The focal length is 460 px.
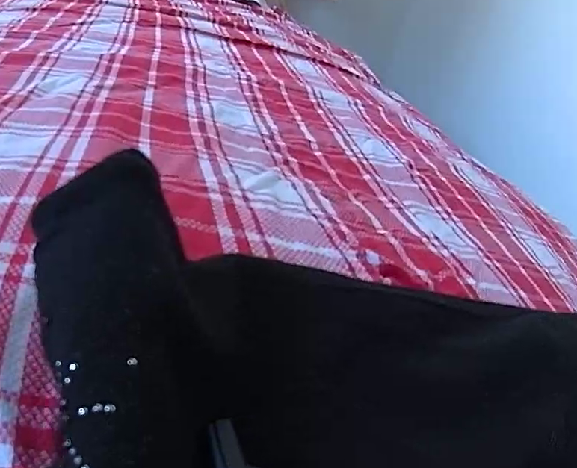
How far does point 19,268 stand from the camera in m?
0.149

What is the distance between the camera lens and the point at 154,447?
8.3 cm

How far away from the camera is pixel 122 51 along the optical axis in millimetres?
517

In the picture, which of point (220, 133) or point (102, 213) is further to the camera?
point (220, 133)

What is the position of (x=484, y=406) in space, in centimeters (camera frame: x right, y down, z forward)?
(7.5, 5.7, 14.8)

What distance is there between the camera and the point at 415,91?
2.034 metres

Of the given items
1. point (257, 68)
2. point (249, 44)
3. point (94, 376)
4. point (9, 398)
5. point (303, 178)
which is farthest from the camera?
point (249, 44)

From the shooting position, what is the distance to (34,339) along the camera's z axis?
0.129 meters

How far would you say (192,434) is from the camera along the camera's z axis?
94 millimetres

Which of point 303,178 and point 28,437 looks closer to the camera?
point 28,437

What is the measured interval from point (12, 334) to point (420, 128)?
68.8 cm

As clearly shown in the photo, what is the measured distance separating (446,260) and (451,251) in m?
0.021

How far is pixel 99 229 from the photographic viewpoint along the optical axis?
111mm

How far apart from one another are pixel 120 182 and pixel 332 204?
21.5 cm

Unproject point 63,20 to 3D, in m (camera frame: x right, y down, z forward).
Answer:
(-0.315, -0.349, 0.593)

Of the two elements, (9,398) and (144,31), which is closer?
(9,398)

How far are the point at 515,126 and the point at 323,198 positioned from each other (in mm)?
1537

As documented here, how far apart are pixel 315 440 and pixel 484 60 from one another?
191.3 cm

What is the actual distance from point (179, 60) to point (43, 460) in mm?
542

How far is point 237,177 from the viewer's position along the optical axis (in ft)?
0.977

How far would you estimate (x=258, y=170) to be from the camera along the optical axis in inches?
13.16

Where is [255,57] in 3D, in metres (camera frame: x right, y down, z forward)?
(-0.038, -0.287, 0.706)

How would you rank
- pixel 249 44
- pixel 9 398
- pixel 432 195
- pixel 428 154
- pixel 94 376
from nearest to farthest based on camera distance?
pixel 94 376 → pixel 9 398 → pixel 432 195 → pixel 428 154 → pixel 249 44
